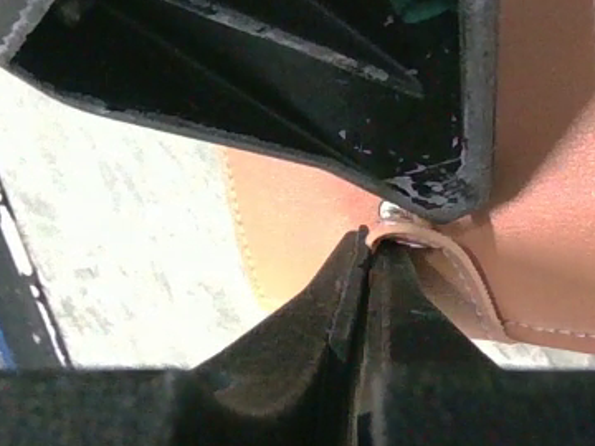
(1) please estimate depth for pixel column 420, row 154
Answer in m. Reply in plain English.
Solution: Measured from the camera, pixel column 420, row 154 is 0.113 metres away.
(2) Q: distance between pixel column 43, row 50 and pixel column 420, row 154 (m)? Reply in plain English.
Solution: The straight-line distance between pixel column 43, row 50 and pixel column 420, row 154 is 0.056 metres.
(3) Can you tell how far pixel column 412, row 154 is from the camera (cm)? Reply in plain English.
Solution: Pixel column 412, row 154 lies at roughly 11.3 centimetres from the camera.
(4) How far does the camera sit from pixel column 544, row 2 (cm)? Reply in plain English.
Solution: Along the camera's viewing axis, pixel column 544, row 2 is 11.2 centimetres out.
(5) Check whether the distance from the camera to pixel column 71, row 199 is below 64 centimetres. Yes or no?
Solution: yes
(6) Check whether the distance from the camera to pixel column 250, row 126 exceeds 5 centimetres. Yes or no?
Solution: yes
